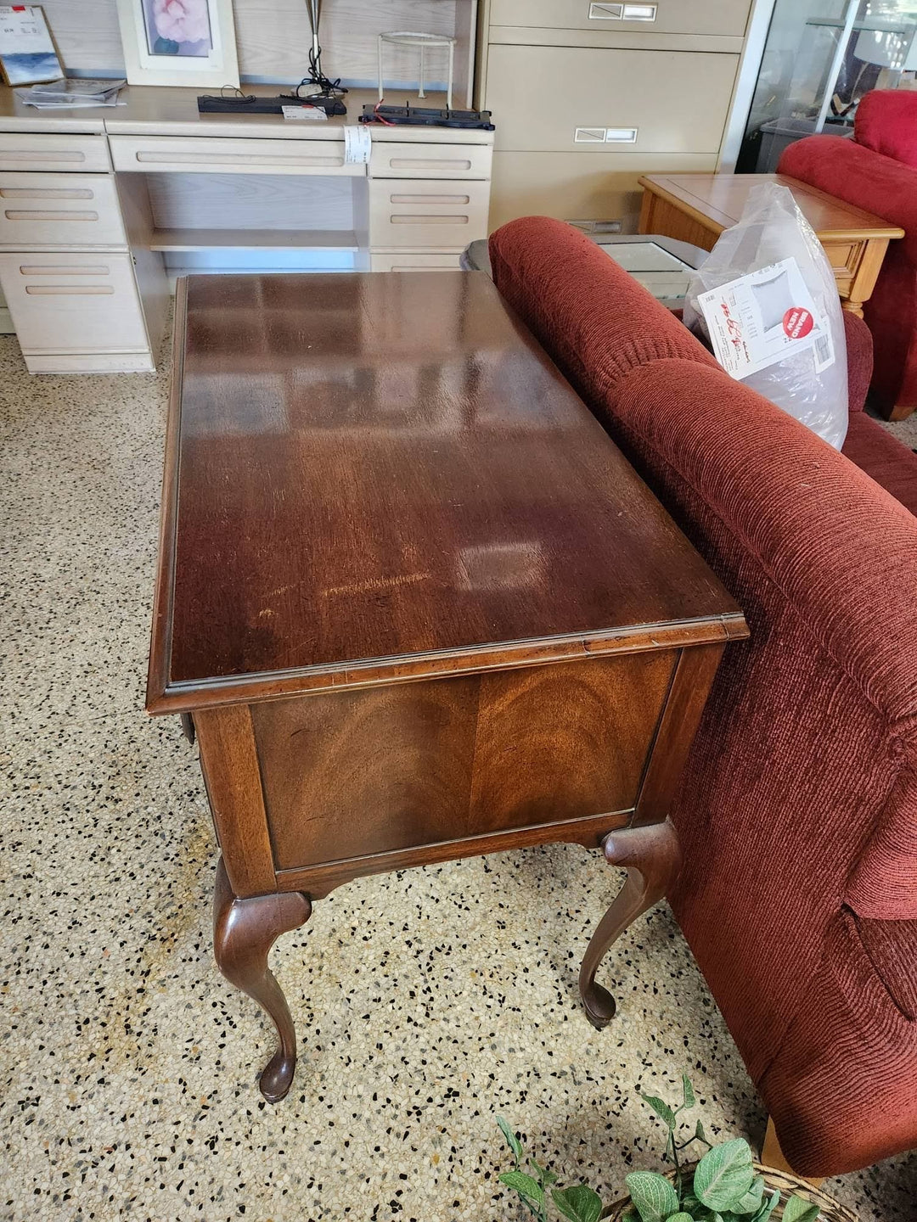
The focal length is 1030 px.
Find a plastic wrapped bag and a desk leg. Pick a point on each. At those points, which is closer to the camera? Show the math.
Plastic wrapped bag: at (775, 311), depth ≈ 177.1 cm
Desk leg: at (252, 968), depth ≈ 119.2 cm
Depths: 119.2 < 177.1
Closer to the camera: desk leg
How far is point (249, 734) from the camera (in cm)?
98.4
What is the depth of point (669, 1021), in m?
1.530
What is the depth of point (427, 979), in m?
1.571
